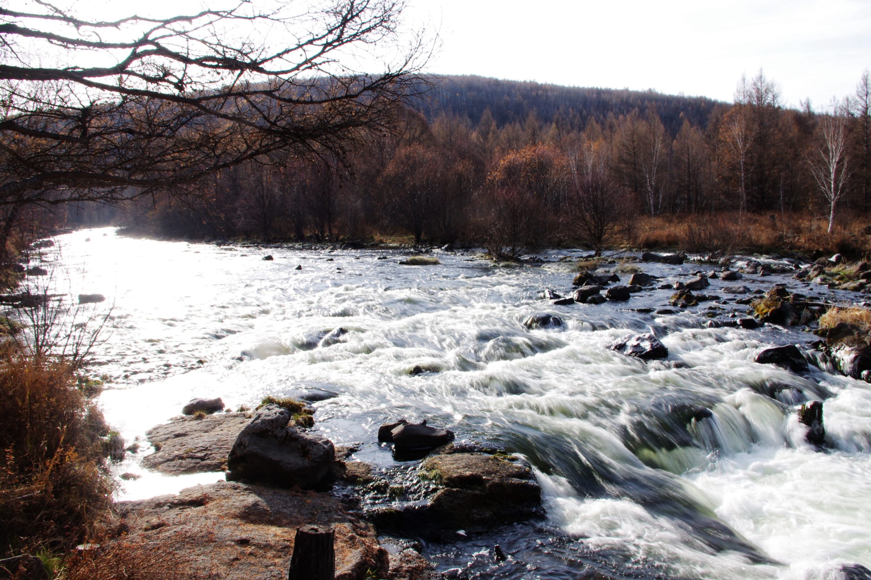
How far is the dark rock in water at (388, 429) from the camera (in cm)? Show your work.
Edges: (378, 431), (407, 422)
True span ≈ 36.4 cm
Span in the image = √((407 - 378)² + (431 - 422)²) = 30 px
Focal length ≈ 490 px
Depth = focal length × true span / span in the image = 490 × 36.4 / 30 = 594.5 cm
